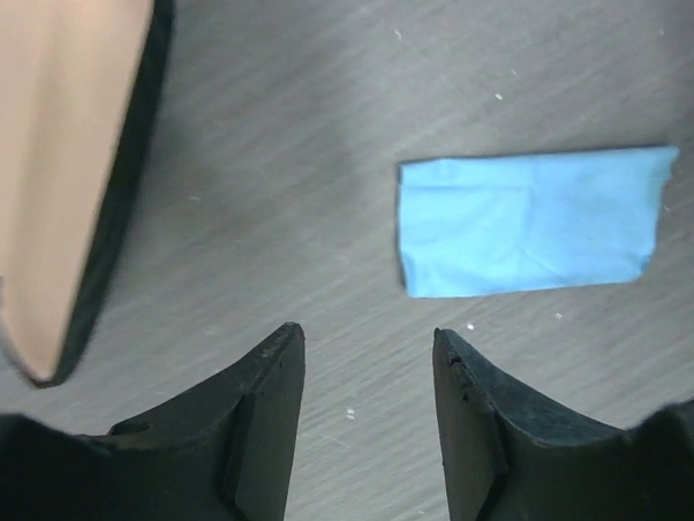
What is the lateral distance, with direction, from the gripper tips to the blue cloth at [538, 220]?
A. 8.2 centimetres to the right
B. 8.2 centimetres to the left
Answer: A
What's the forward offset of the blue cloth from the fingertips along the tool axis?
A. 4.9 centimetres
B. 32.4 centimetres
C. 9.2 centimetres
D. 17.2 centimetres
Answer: C
